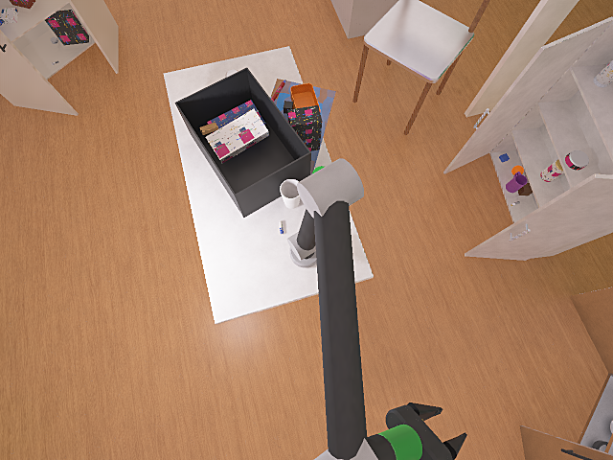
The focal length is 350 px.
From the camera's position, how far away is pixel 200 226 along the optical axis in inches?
45.01

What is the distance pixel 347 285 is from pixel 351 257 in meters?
0.044

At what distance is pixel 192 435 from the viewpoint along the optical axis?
1.588m

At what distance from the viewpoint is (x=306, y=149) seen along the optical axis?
105.9 cm

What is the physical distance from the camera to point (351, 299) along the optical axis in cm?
52.2

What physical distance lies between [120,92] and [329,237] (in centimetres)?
224.2

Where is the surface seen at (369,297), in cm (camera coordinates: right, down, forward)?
(32.2, 34.6, 180.5)

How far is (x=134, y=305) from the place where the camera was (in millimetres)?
1776

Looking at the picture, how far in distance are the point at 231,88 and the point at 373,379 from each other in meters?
1.404

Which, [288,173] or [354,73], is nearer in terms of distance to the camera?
[288,173]

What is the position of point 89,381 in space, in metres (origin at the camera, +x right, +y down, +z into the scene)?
(-1.021, 0.714, 1.656)

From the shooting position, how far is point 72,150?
6.775 ft

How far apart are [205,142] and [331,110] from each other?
115.6 cm

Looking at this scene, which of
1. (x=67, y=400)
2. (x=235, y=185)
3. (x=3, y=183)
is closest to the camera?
(x=235, y=185)

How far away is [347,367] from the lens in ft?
1.637

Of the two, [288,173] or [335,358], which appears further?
[288,173]

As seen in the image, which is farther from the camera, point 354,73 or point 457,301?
point 354,73

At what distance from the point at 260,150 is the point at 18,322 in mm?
1544

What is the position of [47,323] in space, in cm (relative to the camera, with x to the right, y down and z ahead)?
(-128.1, 46.2, 174.1)

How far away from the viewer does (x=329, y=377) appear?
50.6cm

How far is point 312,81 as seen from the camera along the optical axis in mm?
2256

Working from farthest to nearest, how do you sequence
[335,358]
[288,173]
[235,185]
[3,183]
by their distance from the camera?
[3,183] > [235,185] > [288,173] > [335,358]

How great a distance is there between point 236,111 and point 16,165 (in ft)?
5.460
